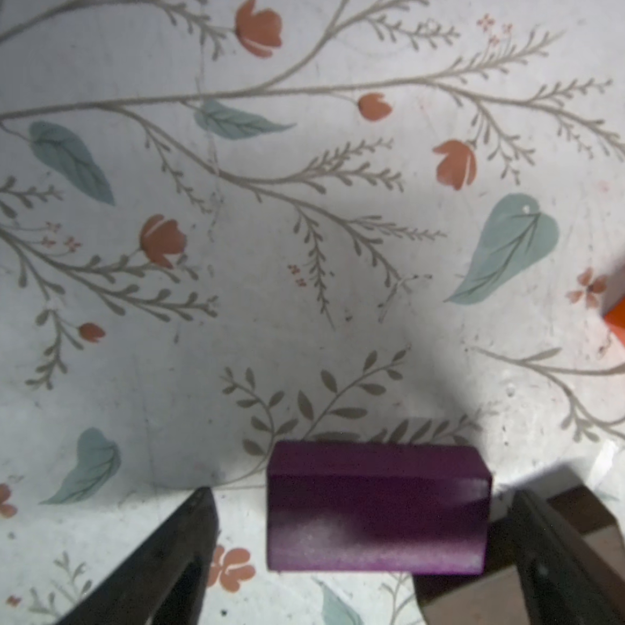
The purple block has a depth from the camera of 9.4 cm.
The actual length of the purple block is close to 5.8 cm.
